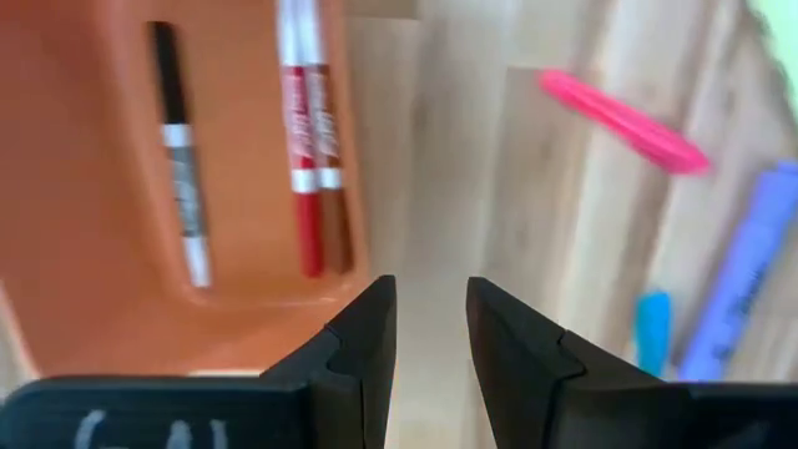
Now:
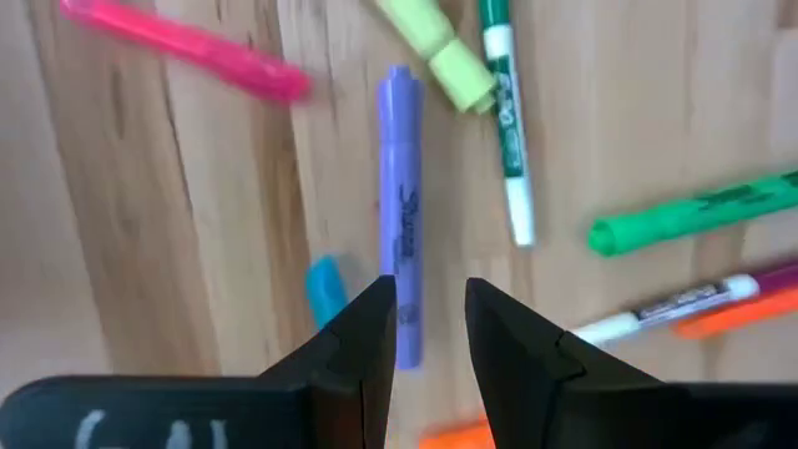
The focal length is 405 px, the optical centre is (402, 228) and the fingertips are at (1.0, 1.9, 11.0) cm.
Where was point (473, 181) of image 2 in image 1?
out of view
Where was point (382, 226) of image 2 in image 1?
[723, 280]
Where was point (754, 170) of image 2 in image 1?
out of view
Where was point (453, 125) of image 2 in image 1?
out of view
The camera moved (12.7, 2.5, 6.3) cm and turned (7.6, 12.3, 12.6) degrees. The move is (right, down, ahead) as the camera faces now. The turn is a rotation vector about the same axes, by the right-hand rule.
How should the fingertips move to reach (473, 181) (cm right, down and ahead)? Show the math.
Match in image 1: out of view, so can't triangulate
Depth by eye ≈ 17.4 cm
Right of the camera = (x - centre x) × depth / focal length = (473 - 402) × 17.4 / 405 = 3.1 cm
Down from the camera = (y - centre y) × depth / focal length = (181 - 228) × 17.4 / 405 = -2.0 cm
Offset = (right, down, depth) - fingertips = (3.1, -2.0, 17.4) - (1.0, 1.9, 11.0) = (2.1, -3.9, 6.4) cm
Between the fingers? no
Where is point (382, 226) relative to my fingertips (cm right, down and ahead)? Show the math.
Match in image 1: (723, 280)
Lens distortion: small
With the camera's turn undone = (723, 280) rotated by (-7.6, -12.3, -12.6) degrees = (612, 270)
Disparity in x = 612 - 382 = 230 px
Pixels from centre = 612 - 402 = 210 px
Depth = (focal length × move right - pixels from centre × move ahead) / disparity = (405 × 12.7 - 210 × 6.3) / 230 = (5143.5 - 1323) / 230 = 3820.5 / 230 = 16.6 cm
Right of the camera = (x - centre x) × depth / focal length = (382 - 402) × 16.6 / 405 = -0.8 cm
Down from the camera = (y - centre y) × depth / focal length = (226 - 228) × 16.6 / 405 = -0.1 cm
Offset = (right, down, depth) - fingertips = (-0.8, -0.1, 16.6) - (1.0, 1.9, 11.0) = (-1.8, -2.0, 5.6) cm
Between the fingers? no
